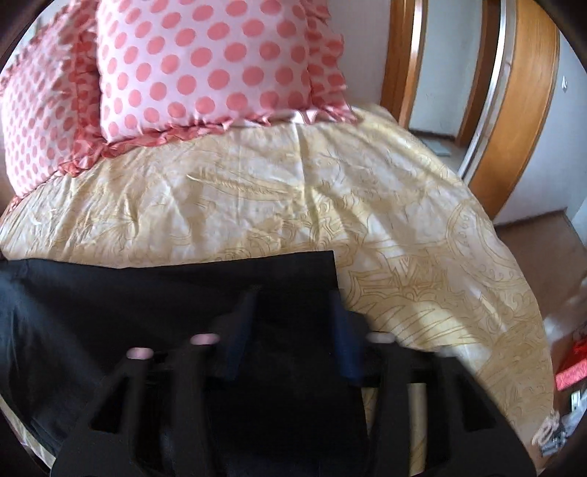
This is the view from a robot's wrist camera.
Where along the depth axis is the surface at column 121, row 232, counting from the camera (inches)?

Around 6.4 inches

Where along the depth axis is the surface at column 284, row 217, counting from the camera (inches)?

Around 6.7 inches

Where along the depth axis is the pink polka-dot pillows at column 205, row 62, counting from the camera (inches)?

Around 8.2 inches

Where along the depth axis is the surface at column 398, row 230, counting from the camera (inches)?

Around 6.3 inches

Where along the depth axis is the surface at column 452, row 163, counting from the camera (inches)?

Around 67.2 inches

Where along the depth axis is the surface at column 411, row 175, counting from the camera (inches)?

Around 8.1 inches

